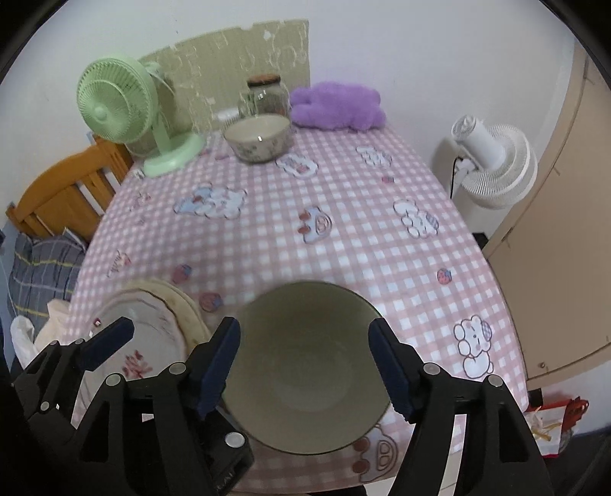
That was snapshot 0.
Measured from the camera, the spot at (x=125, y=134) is 12.2 inches away.
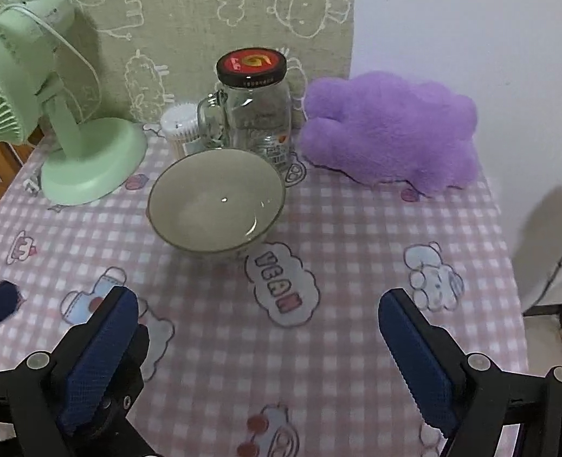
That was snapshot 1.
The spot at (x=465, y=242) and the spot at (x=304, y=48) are 11.7 inches apart.
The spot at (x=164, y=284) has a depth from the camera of 12.5 inches.
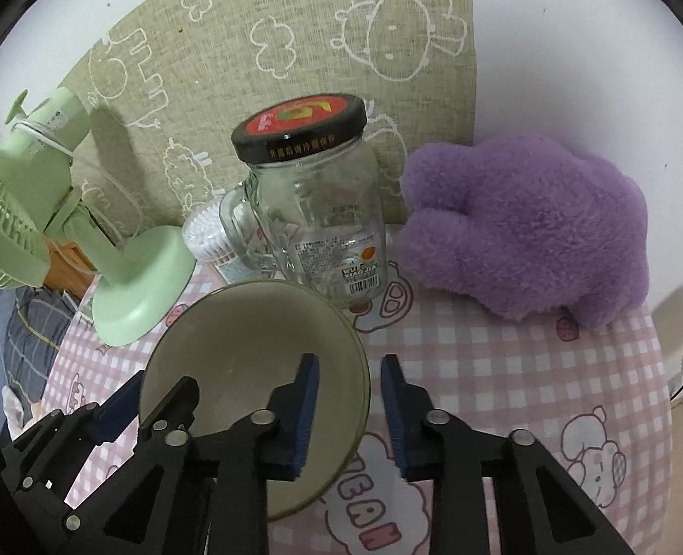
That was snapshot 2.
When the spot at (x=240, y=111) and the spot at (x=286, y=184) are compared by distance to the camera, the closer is the spot at (x=286, y=184).
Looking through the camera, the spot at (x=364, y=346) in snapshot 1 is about 11.1 inches away.
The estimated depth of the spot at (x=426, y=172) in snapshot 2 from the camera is 7.3 inches.
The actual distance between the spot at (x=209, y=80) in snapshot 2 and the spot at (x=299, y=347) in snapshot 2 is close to 9.0 inches.
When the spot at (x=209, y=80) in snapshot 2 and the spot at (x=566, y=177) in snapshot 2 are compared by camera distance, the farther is the spot at (x=209, y=80) in snapshot 2.
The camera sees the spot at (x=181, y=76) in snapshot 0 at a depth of 15.1 inches.
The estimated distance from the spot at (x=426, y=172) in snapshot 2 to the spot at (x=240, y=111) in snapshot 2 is 6.5 inches.
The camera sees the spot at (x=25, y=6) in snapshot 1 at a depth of 8.6 inches.
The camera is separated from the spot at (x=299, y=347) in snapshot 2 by 5.8 inches.
